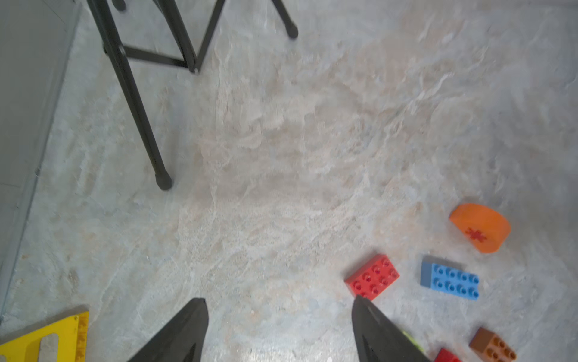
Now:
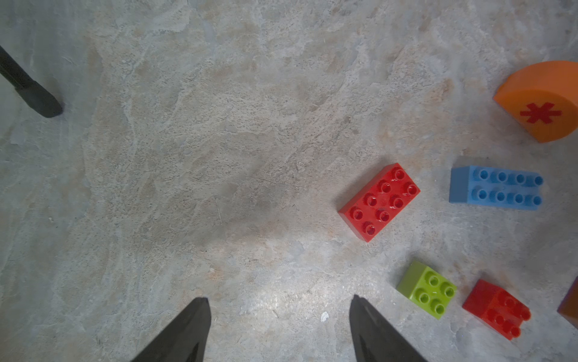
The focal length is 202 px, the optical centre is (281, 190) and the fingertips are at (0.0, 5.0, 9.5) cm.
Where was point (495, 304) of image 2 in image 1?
out of view
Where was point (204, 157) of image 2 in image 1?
[258, 230]
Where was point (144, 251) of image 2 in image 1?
[207, 290]
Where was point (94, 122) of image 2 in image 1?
[190, 196]
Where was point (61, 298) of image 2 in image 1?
[142, 318]
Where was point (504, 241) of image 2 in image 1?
[459, 320]
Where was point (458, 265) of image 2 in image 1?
[427, 334]
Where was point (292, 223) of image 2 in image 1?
[311, 285]
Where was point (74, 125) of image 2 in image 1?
[176, 196]
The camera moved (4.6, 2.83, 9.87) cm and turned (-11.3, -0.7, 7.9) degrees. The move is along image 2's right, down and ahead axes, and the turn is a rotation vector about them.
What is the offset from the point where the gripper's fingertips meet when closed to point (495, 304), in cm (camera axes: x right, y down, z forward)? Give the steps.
In image 1: out of view, so can't triangulate
Estimated depth ≈ 17.1 cm
Right of the camera ≈ 18.3 cm
Down from the camera ≈ 9.0 cm
From the fingertips = (right, down, depth) − fingertips = (18.3, 9.0, 17.1) − (0.0, 5.0, 9.5) = (18.3, 4.0, 7.6) cm
Between the fingers? no
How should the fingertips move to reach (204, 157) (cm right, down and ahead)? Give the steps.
In image 1: (258, 230)
Lens distortion: small
Corrected for the turn = (258, 230) rotated by (11.3, 0.7, -7.9) degrees = (264, 192)
Shift in x = 264 − 204 = 60 px
Pixels from centre = 264 − 281 = -17 px
Depth = (focal length × move right − pixels from centre × move ahead) ÷ shift = (202 × 4.6 − (-17) × 9.87) ÷ 60 = (929.2 − (-167.79)) ÷ 60 = 1096.99 ÷ 60 = 18.3 cm
Right of the camera ≈ -7.0 cm
Down from the camera ≈ -2.8 cm
From the fingertips = (right, down, depth) − fingertips = (-7.0, -2.8, 18.3) − (0.0, 5.0, 9.5) = (-7.0, -7.8, 8.8) cm
Between the fingers? no
